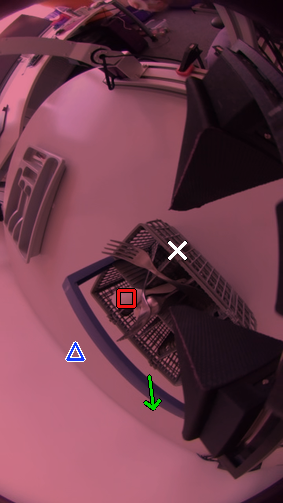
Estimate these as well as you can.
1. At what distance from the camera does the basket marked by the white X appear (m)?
0.218 m
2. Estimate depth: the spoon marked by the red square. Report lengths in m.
0.219 m
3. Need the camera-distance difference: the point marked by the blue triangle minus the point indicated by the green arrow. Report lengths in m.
0.144 m
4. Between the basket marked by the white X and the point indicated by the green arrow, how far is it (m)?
0.547 m
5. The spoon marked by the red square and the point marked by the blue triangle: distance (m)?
0.496 m
